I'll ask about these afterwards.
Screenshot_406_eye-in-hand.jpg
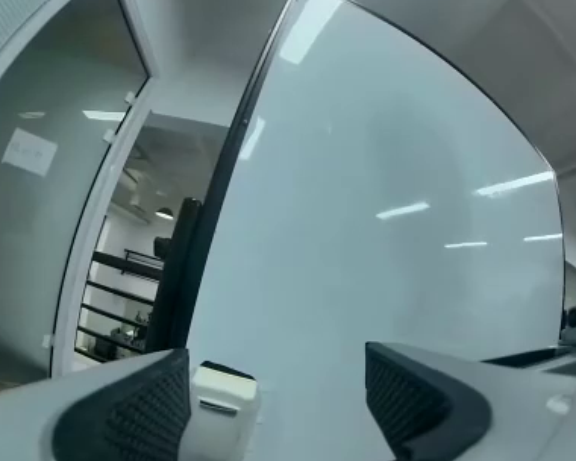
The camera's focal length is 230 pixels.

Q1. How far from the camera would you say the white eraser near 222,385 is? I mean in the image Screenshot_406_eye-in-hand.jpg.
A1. ~15.0 centimetres

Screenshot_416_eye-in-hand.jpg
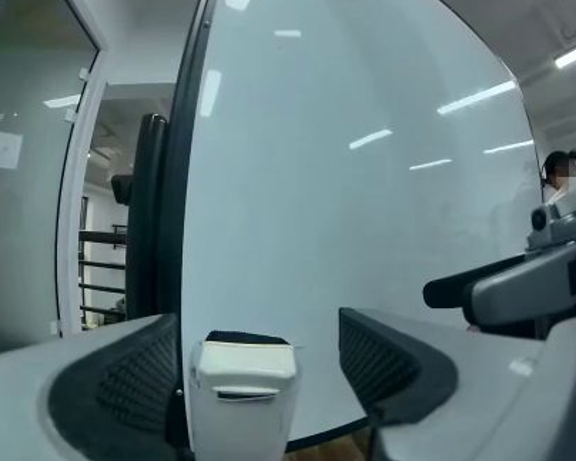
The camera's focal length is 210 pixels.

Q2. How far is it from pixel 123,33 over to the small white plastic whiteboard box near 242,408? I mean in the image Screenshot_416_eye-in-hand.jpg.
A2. ~220.9 centimetres

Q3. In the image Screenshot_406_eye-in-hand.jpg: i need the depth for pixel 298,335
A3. ~23.6 centimetres

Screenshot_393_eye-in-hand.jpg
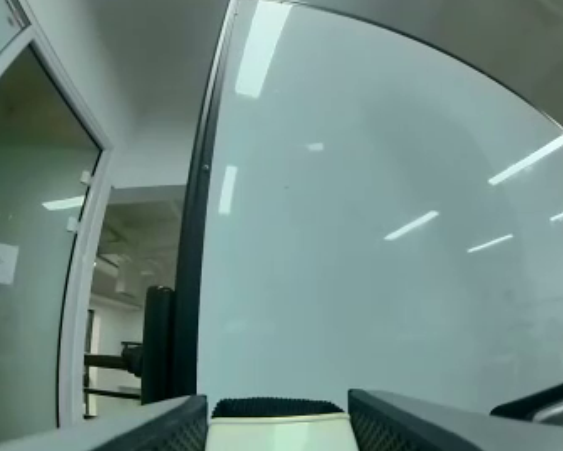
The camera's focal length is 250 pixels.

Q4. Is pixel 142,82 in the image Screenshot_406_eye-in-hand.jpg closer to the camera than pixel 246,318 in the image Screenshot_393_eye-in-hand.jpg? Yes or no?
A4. no

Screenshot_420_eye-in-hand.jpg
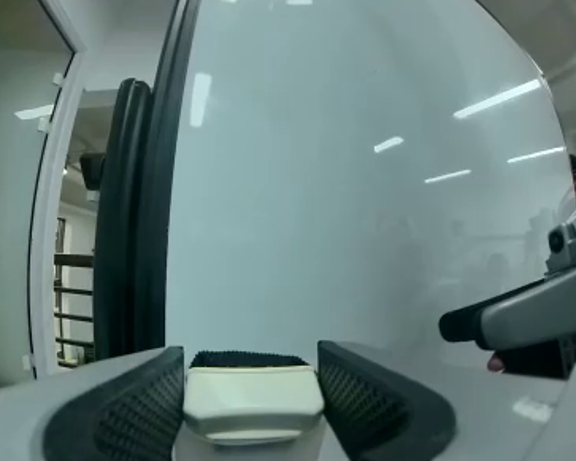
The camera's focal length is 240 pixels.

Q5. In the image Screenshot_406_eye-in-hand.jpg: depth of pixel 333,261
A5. ~26.4 centimetres

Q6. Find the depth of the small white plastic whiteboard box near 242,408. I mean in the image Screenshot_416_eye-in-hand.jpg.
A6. ~9.8 centimetres

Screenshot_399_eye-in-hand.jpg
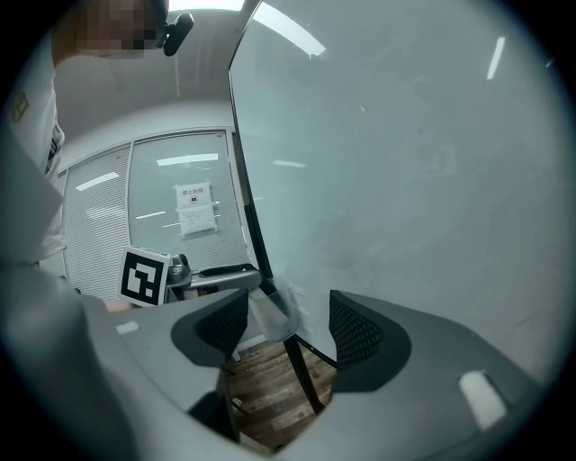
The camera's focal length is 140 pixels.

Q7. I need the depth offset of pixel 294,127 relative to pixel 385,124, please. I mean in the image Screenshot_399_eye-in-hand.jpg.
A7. ~7.4 centimetres

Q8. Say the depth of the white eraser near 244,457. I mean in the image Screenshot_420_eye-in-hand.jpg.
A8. ~6.6 centimetres

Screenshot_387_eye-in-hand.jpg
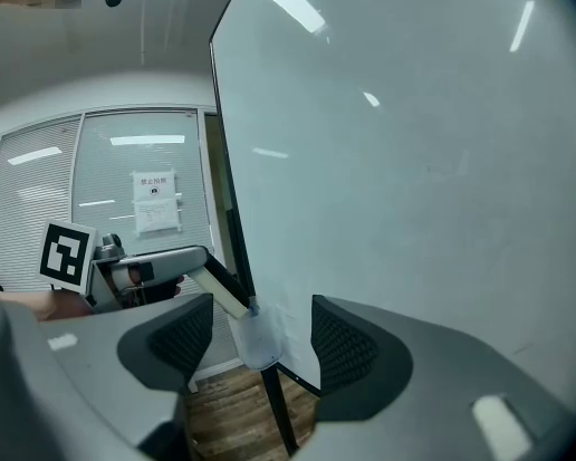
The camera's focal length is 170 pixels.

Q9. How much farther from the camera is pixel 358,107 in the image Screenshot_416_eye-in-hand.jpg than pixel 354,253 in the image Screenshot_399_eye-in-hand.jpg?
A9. 9.0 centimetres

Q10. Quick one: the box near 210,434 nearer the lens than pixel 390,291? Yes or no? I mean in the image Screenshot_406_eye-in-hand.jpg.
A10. yes

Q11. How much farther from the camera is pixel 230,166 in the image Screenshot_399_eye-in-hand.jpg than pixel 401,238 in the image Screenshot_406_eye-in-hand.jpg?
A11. 96.5 centimetres

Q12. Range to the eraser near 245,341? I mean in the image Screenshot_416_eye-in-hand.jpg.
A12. ~12.0 centimetres

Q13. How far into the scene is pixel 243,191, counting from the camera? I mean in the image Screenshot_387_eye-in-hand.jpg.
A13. ~27.6 centimetres

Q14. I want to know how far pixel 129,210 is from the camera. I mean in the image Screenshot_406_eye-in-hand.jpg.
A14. ~268.2 centimetres

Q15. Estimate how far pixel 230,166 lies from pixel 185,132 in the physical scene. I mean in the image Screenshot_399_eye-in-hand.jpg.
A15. ~66.8 centimetres

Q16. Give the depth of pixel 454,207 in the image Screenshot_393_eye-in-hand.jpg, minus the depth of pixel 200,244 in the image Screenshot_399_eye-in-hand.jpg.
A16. -77.9 centimetres

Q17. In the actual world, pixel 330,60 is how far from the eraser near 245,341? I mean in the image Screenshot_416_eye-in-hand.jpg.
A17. ~27.0 centimetres

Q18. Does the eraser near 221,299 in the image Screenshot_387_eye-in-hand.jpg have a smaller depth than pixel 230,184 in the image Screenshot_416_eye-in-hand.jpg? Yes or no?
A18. no

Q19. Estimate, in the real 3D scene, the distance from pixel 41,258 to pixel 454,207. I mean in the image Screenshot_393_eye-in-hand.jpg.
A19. ~157.4 centimetres

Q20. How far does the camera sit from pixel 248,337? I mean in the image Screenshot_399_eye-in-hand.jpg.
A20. ~112.9 centimetres

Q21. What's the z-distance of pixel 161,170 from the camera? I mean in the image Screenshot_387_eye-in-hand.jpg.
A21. ~101.3 centimetres

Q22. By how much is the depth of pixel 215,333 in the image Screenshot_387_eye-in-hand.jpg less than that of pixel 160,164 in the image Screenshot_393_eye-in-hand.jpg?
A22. 56.2 centimetres

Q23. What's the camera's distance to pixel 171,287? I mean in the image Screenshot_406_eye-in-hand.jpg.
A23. ~19.8 centimetres

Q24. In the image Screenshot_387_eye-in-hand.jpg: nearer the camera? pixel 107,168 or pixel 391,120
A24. pixel 391,120

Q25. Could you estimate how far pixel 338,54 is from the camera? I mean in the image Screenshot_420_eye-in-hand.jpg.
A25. ~18.6 centimetres

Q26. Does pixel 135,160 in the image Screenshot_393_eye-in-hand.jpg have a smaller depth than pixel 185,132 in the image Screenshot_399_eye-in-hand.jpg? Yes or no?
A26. no

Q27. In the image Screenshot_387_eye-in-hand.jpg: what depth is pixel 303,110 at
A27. ~15.5 centimetres

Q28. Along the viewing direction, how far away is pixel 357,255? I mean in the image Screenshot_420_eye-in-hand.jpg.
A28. ~17.2 centimetres

